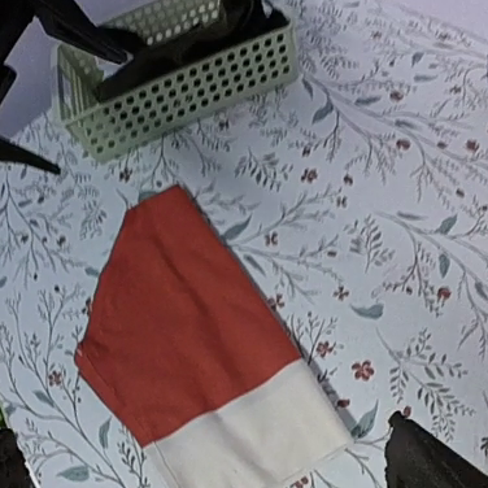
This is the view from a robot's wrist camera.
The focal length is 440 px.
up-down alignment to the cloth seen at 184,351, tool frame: 159mm down.
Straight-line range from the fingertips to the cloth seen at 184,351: 272mm.
